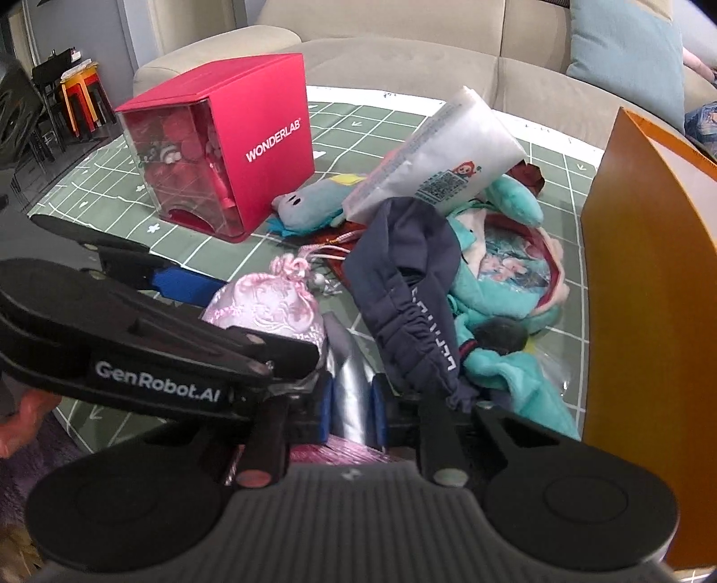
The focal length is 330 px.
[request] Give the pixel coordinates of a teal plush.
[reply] (502, 305)
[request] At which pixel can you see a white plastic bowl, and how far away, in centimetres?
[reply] not found
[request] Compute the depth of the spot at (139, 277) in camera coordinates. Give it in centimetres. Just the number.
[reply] 14.3
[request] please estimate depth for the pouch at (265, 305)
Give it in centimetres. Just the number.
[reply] 16.0
